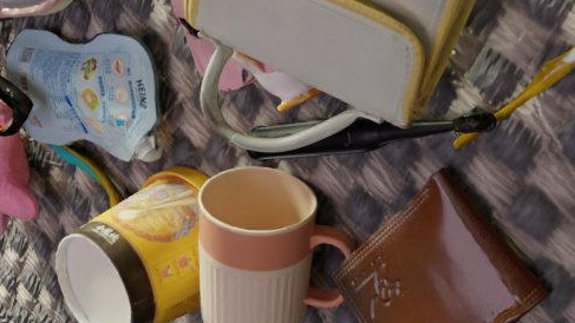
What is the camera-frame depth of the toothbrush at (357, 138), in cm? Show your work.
Edges: (248, 151), (494, 128)
Actual size parallel to the image plane ≈ 16.2 cm
Size in the image = √((494 − 248)² + (151 − 128)²) = 247 px
Focal length ≈ 1080 px
Depth = focal length × actual size ÷ size in the image = 1080 × 16.2 ÷ 247 = 70.8 cm
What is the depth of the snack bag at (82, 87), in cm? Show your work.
Edges: (7, 77), (156, 78)
Actual size parallel to the image plane ≈ 12.8 cm
Size in the image = √((156 − 7)² + (78 − 77)²) = 149 px
Depth = focal length × actual size ÷ size in the image = 1080 × 12.8 ÷ 149 = 92.8 cm
